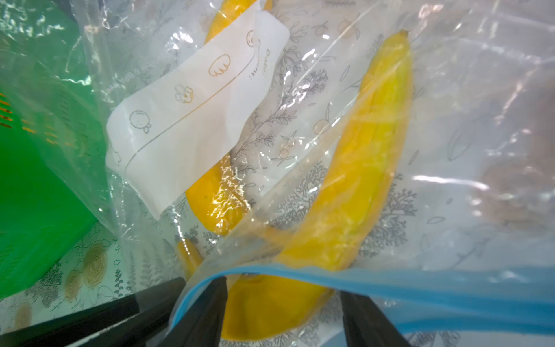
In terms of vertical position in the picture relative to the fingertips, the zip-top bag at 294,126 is further up.
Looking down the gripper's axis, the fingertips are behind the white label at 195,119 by 0.062 m.
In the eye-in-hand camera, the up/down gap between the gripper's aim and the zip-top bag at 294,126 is 0.055 m up.
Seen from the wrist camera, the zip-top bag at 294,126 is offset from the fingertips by 0.009 m right.
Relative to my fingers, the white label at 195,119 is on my left.
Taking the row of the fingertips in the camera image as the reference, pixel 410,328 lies below it.
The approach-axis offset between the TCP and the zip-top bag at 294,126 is 0.074 m.
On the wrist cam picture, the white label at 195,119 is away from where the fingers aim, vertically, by 0.062 m up.
